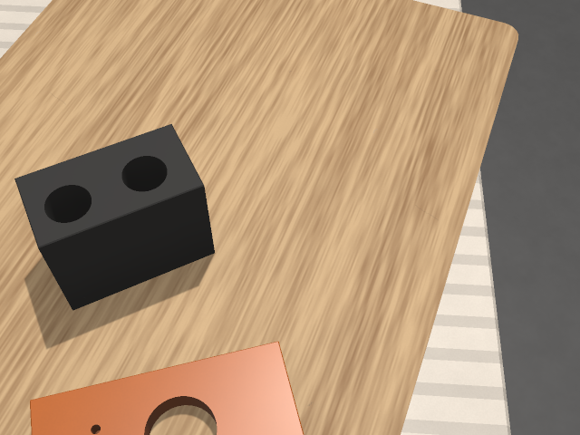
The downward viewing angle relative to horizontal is 56°.
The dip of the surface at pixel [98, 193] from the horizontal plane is 0°.
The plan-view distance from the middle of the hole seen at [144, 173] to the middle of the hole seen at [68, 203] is 0.037 m.
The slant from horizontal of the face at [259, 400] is 0°.
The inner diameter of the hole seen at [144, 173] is 0.021 m.
